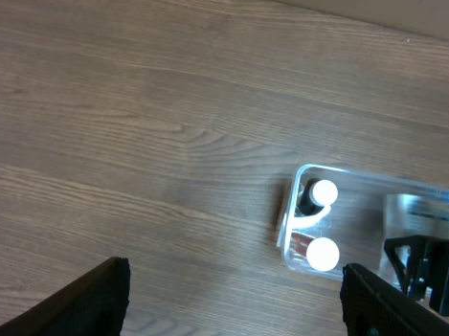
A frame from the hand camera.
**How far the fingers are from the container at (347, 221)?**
42.3 cm

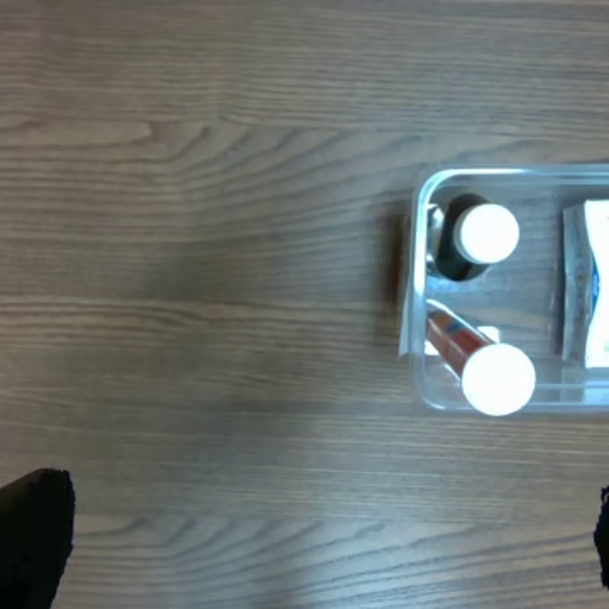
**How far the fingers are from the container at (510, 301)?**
33.0 cm

